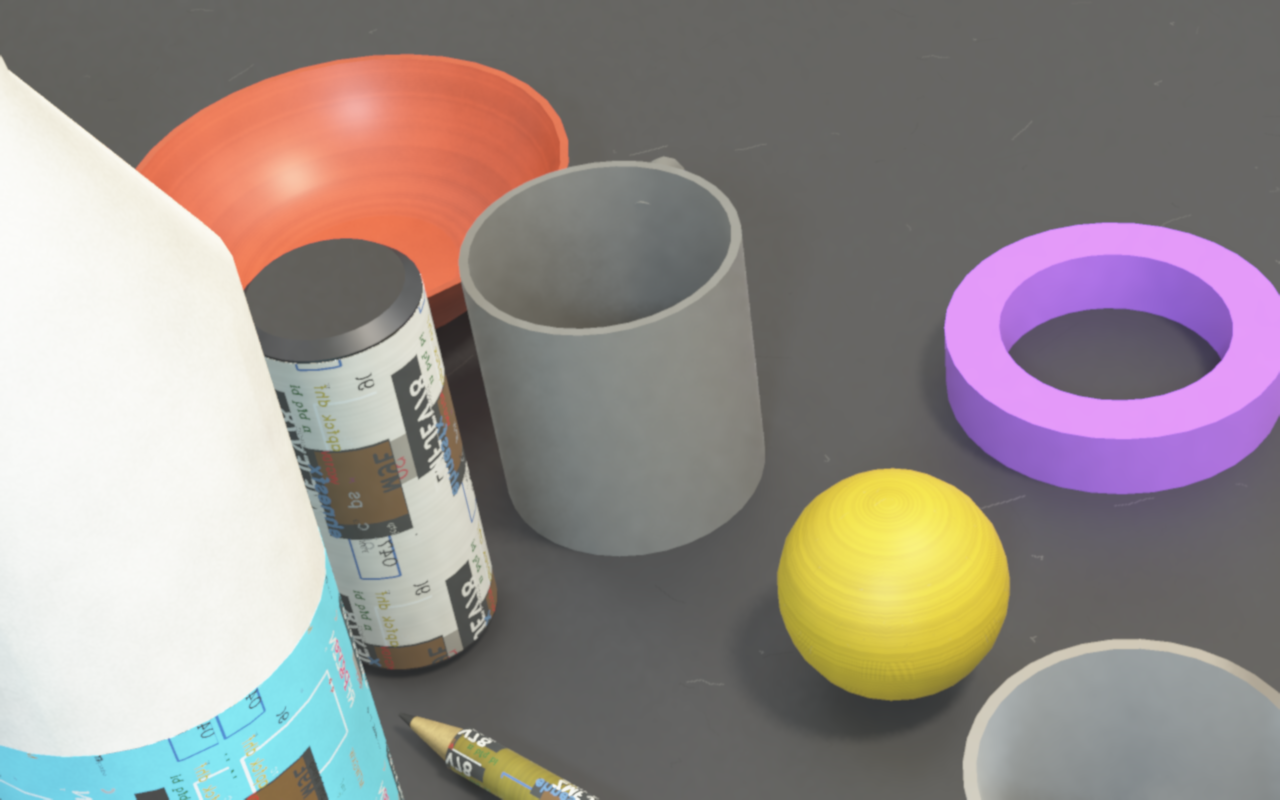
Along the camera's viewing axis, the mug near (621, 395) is 61.6 centimetres out.
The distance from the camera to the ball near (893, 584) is 56.0 centimetres.
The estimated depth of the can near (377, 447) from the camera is 57.1 centimetres.
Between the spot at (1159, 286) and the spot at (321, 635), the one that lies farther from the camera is the spot at (1159, 286).
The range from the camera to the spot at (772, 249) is 77.4 centimetres.
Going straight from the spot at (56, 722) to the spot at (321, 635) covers 6.0 centimetres.
